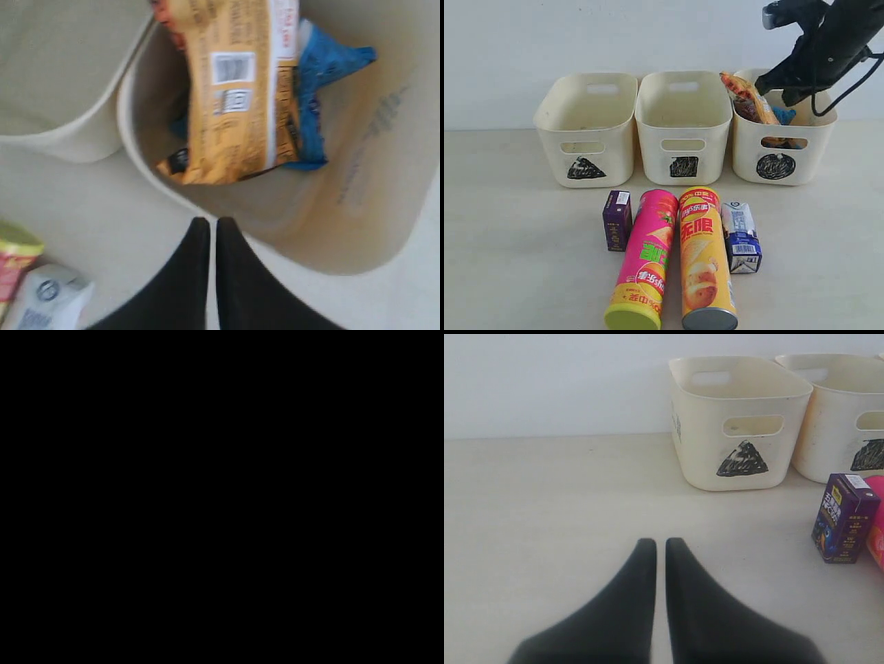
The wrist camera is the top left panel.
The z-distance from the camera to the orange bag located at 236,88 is 19.4 centimetres.
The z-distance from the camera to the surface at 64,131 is 18.1 centimetres.
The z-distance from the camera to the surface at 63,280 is 25.7 centimetres.
